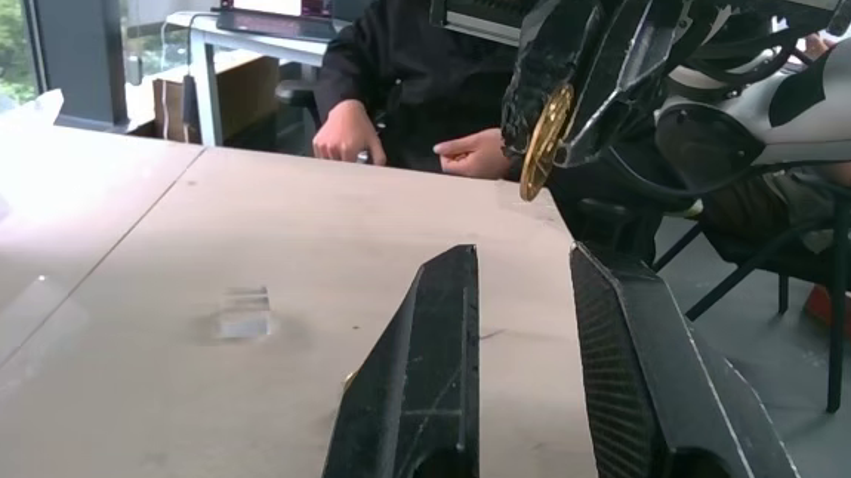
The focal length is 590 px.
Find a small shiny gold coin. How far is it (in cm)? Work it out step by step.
Pixel: (554, 125)
Edge pixels: (521, 197), (571, 86)
Size in the image = √((571 - 521)² + (197 - 86)²) = 122 px
Real size ≈ 2.8 cm
Depth = focal length · real size / size in the image = 590 · 2.8 / 122 = 13.5 cm
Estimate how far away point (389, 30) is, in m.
0.98
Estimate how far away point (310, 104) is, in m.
1.03
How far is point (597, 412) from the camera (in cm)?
7.7
